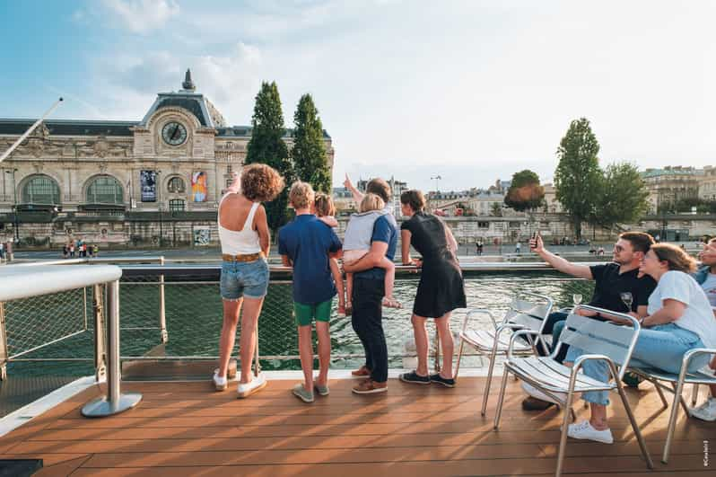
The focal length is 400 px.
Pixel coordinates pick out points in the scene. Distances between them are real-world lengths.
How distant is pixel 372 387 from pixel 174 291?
17766 mm

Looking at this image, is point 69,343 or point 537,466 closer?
point 537,466

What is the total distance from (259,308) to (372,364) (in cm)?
106

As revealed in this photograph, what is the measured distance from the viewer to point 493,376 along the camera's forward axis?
12.3 feet

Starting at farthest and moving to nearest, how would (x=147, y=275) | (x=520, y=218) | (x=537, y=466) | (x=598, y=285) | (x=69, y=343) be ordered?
(x=520, y=218) > (x=69, y=343) > (x=147, y=275) > (x=598, y=285) > (x=537, y=466)

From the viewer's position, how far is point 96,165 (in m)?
50.2

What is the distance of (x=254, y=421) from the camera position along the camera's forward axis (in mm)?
2818

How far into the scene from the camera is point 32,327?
1114 centimetres

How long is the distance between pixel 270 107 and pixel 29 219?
81.7 ft

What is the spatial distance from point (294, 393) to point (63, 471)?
1512 millimetres

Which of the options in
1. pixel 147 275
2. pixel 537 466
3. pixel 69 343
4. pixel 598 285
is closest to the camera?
pixel 537 466

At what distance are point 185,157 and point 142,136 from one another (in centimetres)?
563

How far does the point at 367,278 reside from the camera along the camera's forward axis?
319 centimetres

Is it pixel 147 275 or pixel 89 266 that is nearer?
pixel 89 266

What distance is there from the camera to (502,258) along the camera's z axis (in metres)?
27.1

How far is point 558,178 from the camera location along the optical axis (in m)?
44.0

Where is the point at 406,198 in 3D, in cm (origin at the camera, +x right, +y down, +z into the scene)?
(43, -34, 348)

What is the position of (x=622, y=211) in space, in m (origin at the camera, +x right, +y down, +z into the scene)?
(27.16, -2.77, 41.06)

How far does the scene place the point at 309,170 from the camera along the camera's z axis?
3547 cm

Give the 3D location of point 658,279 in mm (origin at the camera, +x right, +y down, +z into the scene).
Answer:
(2072, 285, 2758)

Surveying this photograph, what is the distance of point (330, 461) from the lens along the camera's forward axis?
7.62 feet

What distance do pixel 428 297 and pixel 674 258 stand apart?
171 centimetres
